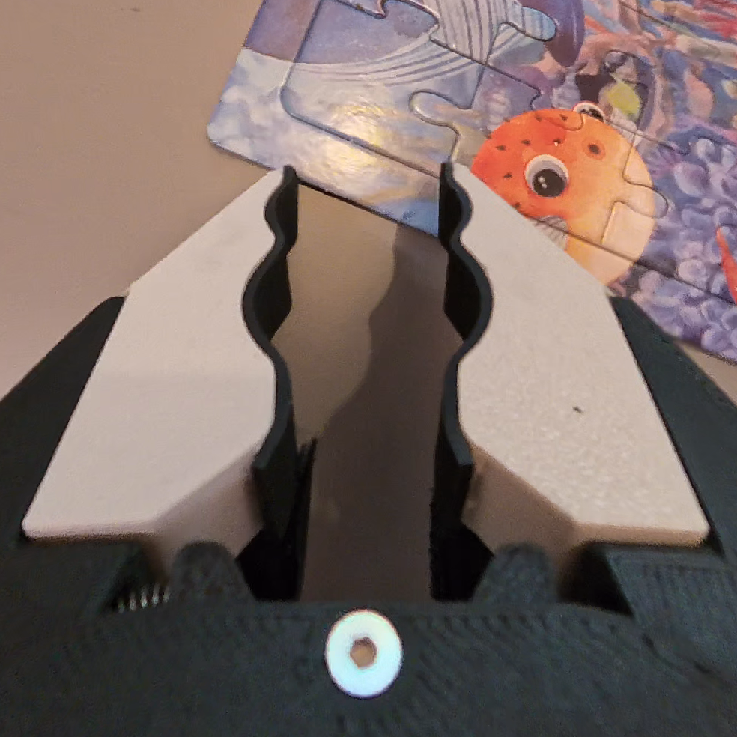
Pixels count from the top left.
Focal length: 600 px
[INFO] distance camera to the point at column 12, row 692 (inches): 2.1
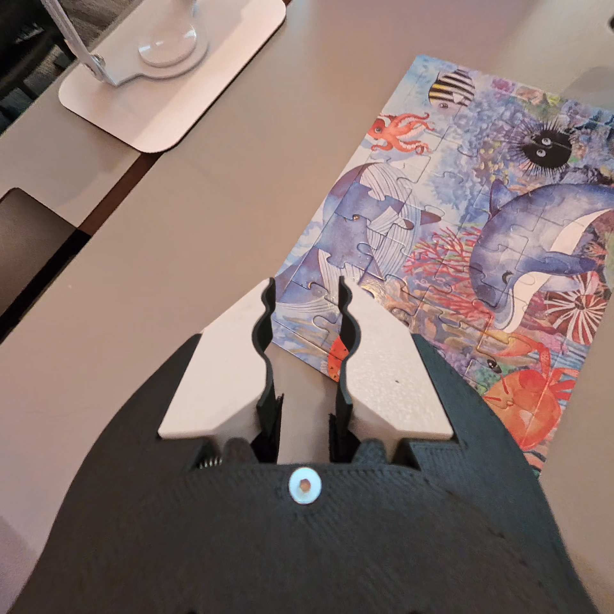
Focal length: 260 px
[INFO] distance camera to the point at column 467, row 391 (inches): 2.8
